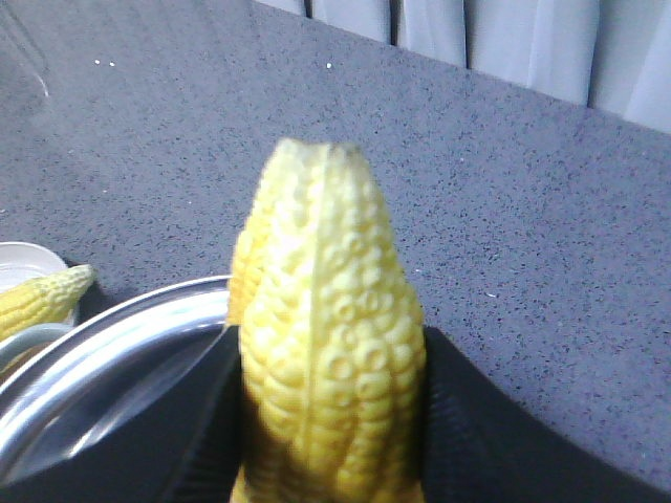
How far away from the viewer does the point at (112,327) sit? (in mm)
232 mm

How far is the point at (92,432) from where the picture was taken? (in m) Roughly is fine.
0.24 m

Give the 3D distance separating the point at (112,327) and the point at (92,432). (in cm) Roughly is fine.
5 cm

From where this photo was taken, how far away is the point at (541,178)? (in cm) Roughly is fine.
41 cm

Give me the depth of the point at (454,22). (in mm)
478 mm

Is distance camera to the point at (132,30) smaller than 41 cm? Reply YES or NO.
NO

